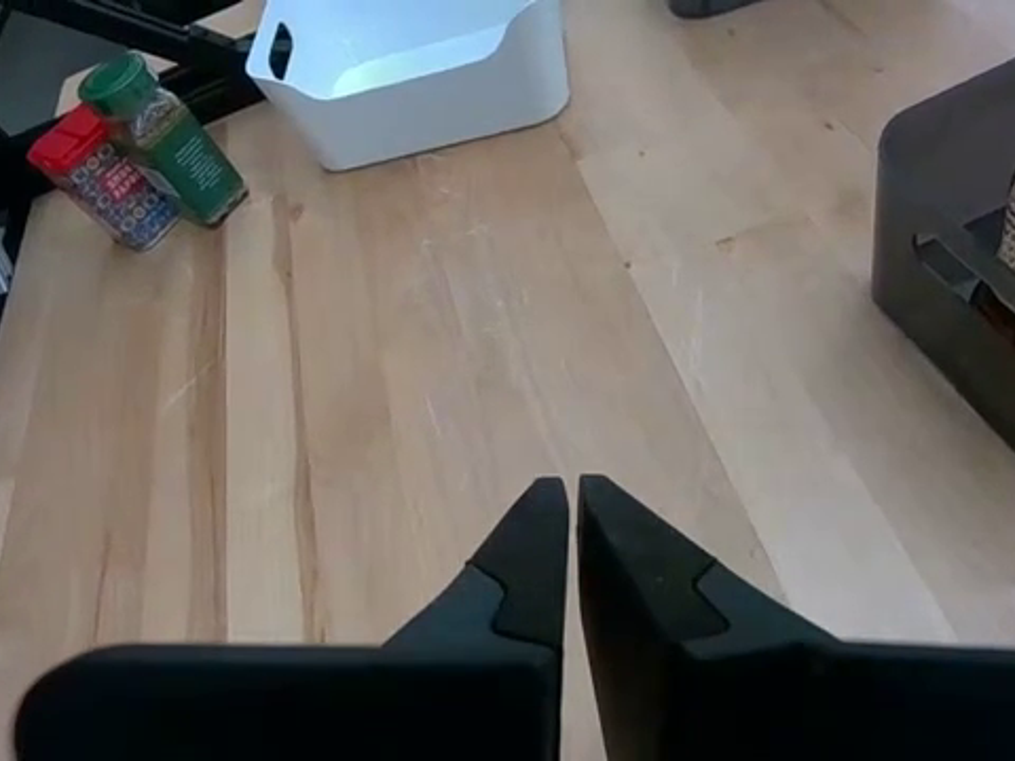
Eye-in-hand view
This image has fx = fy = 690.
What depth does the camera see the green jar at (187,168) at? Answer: 446 millimeters
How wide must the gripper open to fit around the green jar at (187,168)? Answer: 46 millimeters
